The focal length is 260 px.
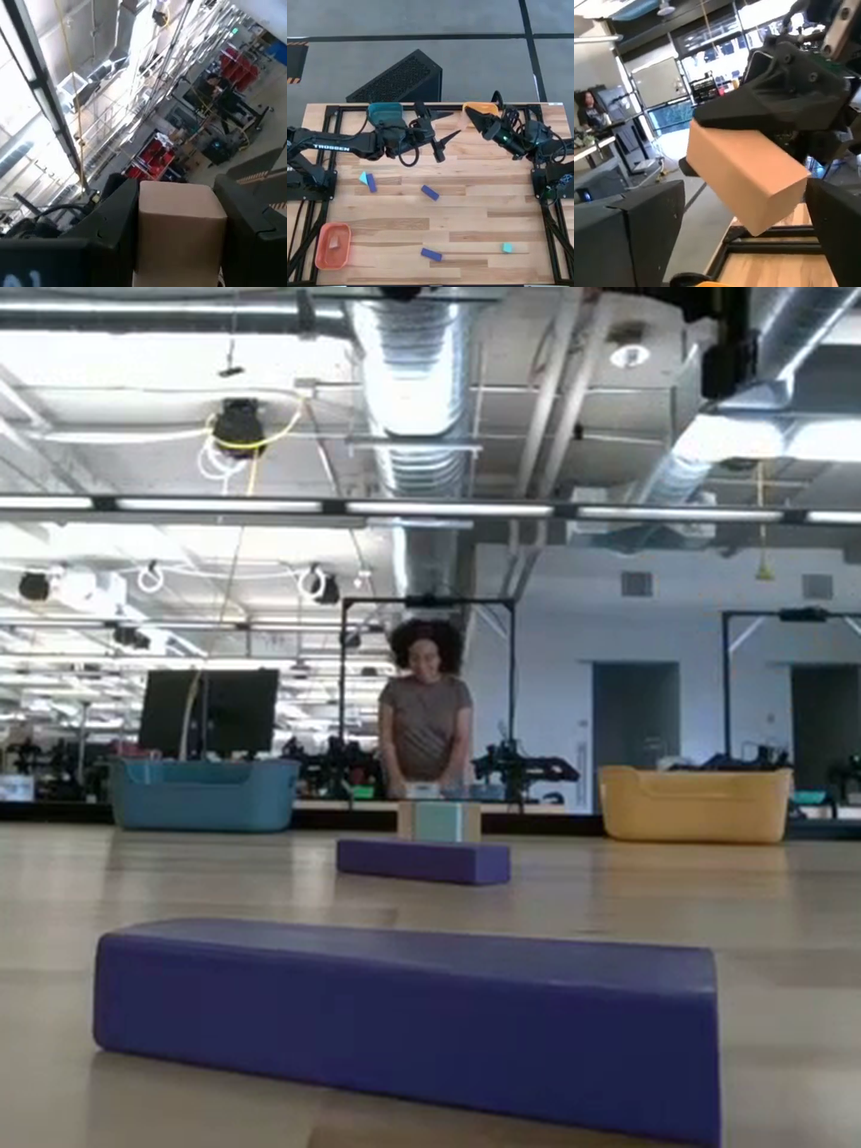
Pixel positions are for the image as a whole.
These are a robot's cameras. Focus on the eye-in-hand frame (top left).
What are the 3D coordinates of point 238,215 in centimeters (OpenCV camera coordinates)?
(2.7, 2.0, 7.2)

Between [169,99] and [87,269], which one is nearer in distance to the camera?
[87,269]

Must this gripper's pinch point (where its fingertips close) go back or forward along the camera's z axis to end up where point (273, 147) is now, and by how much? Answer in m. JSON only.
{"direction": "forward", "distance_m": 3.810}

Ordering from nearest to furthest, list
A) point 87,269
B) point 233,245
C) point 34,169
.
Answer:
point 87,269
point 233,245
point 34,169

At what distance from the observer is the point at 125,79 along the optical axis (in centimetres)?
457.9

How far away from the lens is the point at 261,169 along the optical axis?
12.355 feet

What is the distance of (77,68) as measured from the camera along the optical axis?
3.39m

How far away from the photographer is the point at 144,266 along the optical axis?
3.14 inches

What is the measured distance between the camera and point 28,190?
4049 mm

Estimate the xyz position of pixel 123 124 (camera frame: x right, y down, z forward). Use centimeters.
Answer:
(-37.2, -34.4, 476.0)

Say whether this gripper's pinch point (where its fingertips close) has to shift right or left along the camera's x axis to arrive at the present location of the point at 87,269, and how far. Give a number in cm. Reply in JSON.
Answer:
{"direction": "left", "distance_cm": 1.9}

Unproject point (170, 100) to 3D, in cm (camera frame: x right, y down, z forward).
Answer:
(55.3, -85.6, 519.1)

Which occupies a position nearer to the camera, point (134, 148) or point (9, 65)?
point (9, 65)

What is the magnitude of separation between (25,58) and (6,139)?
4.826 feet

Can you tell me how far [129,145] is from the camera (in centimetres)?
503.6

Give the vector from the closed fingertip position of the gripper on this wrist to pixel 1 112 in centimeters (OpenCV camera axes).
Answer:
(-152.1, -35.6, 263.6)

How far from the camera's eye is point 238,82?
17.547 feet

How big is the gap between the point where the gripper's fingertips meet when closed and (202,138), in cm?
531.0

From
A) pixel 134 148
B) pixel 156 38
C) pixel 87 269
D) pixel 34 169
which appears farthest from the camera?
pixel 134 148

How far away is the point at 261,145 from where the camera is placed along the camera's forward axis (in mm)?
4358

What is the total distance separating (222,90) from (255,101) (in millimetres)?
824

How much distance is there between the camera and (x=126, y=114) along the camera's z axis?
4.73 metres

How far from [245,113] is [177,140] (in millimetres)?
1492

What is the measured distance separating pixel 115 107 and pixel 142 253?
180.58 inches

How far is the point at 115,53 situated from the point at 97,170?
207.4cm

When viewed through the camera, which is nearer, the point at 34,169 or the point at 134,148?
the point at 34,169

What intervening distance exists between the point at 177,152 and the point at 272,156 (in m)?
1.89
